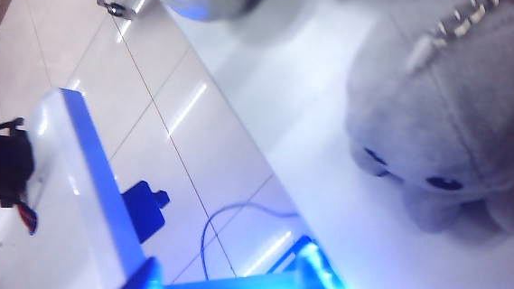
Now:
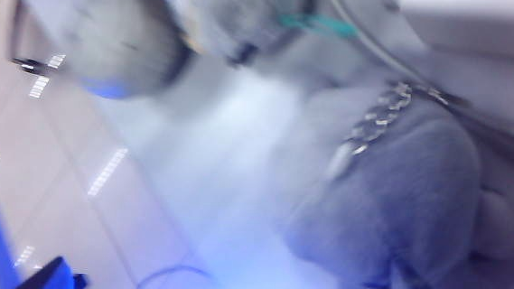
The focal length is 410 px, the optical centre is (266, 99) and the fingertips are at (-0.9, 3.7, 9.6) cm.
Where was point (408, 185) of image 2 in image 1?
[490, 79]
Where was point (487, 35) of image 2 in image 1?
out of view
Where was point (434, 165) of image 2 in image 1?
out of view
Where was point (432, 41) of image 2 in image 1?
out of view
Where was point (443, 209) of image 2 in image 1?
out of view
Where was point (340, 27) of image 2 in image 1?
out of view
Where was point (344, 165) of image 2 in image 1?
[425, 55]
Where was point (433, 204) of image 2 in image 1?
[513, 99]
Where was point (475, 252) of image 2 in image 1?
out of view
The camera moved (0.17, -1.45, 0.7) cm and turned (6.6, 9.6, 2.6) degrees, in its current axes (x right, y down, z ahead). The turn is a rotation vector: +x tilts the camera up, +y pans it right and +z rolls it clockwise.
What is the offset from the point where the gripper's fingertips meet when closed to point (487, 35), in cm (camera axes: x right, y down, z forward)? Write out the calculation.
In image 1: out of view, so can't triangulate
Estimated depth ≈ 12.6 cm
Right of the camera = (x − centre x) × depth / focal length = (487 − 266) × 12.6 / 410 = 6.8 cm
Down from the camera = (y − centre y) × depth / focal length = (35 − 99) × 12.6 / 410 = -2.0 cm
From the fingertips = (right, down, depth) − fingertips = (6.8, -2.0, 12.6) − (-0.9, 3.7, 9.6) = (7.7, -5.7, 3.0) cm
If I closed now, would that point be between the fingertips? no
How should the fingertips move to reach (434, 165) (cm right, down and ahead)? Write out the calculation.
In image 1: out of view, so can't triangulate
Estimated depth ≈ 10.4 cm
Right of the camera = (x − centre x) × depth / focal length = (434 − 266) × 10.4 / 410 = 4.3 cm
Down from the camera = (y − centre y) × depth / focal length = (165 − 99) × 10.4 / 410 = 1.7 cm
From the fingertips = (right, down, depth) − fingertips = (4.3, 1.7, 10.4) − (-0.9, 3.7, 9.6) = (5.2, -2.0, 0.8) cm
If I closed now, would that point be between the fingertips? no
